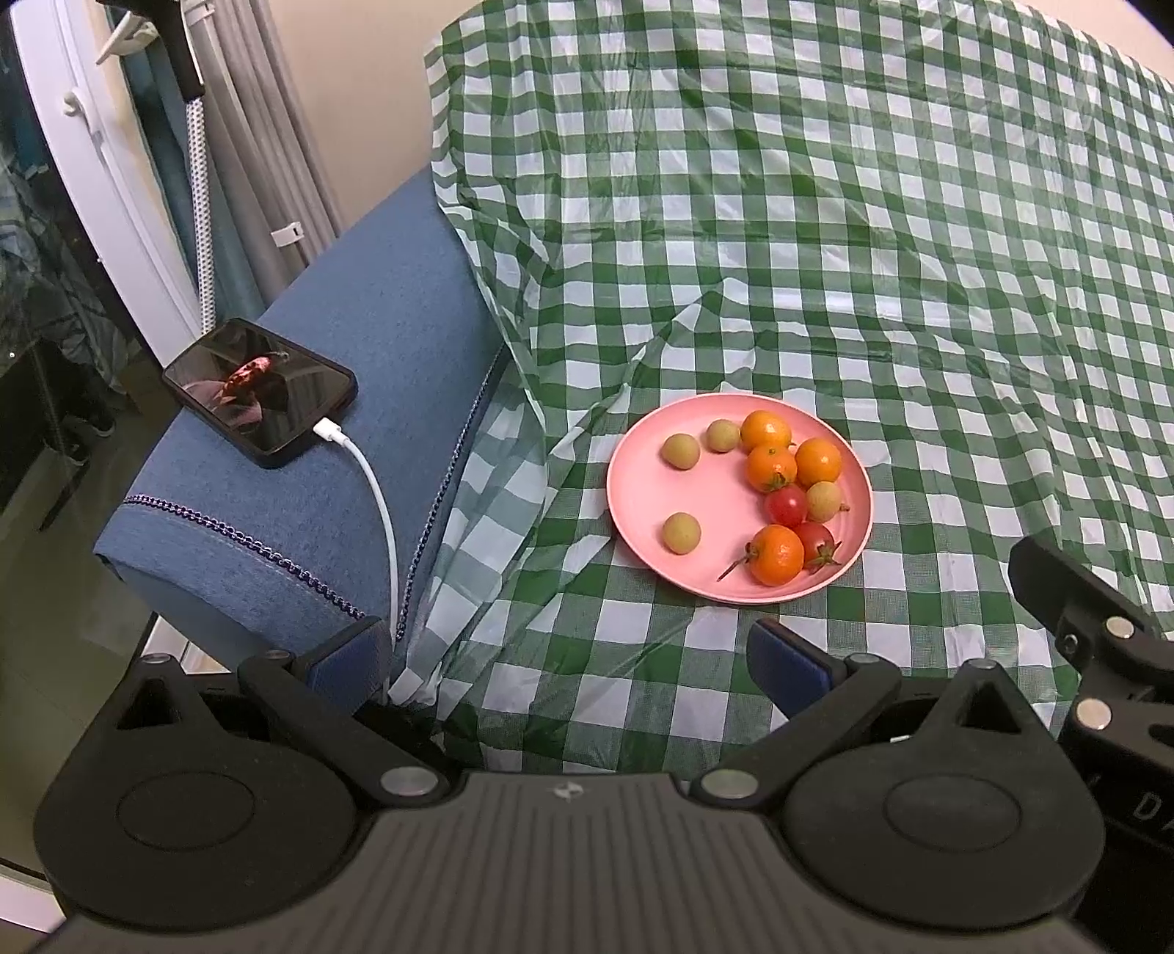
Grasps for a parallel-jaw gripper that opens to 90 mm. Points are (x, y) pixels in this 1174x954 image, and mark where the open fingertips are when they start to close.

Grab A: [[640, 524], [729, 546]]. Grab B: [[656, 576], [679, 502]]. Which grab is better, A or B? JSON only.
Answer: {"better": "A", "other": "blocked"}

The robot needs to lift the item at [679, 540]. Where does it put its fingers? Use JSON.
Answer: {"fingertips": [[649, 531], [716, 545]]}

